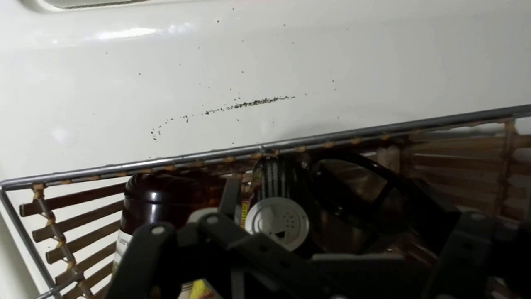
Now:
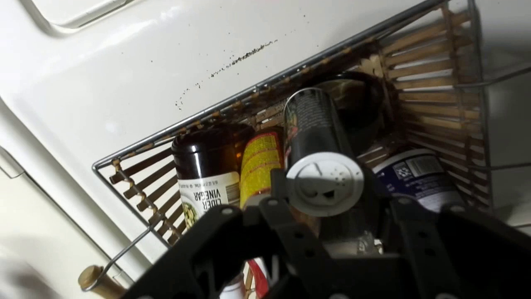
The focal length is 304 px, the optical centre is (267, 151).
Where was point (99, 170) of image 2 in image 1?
[8, 192]
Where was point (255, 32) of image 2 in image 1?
[273, 81]
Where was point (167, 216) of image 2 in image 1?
[86, 277]
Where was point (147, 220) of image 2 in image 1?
[53, 278]
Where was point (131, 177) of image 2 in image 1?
[53, 211]
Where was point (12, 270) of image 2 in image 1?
out of view
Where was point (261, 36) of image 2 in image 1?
[280, 88]
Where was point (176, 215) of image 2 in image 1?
[98, 277]
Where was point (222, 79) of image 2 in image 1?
[217, 121]
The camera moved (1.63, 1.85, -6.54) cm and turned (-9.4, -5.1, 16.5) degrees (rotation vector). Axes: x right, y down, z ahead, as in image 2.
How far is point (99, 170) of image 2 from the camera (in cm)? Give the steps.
Match in image 1: (8, 192)
Lens distortion: small
Without the rotation = (8, 192) rotated by (9.4, 5.1, -16.5) degrees = (70, 203)
Shift in y = 203 - 170 = 33 px
Pixels from centre = 203 - 151 = 52 px
Depth = (focal length × move down - pixels from centre × move ahead) / shift = (304 × 1.85 - 52 × (-6.54)) / 33 = (562.4 - (-340.08)) / 33 = 902.48 / 33 = 27.3 cm
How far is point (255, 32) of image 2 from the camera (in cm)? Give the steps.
Match in image 1: (273, 81)
Lens distortion: small
Without the rotation = (273, 81) rotated by (9.4, 5.1, -16.5) degrees = (272, 24)
Shift in x = 272 - 255 = 17 px
Pixels from centre = 272 - 267 = 5 px
Depth = (focal length × move right - pixels from centre × move ahead) / shift = (304 × 1.63 - 5 × (-6.54)) / 17 = (495.52 - (-32.7)) / 17 = 528.22 / 17 = 31.1 cm
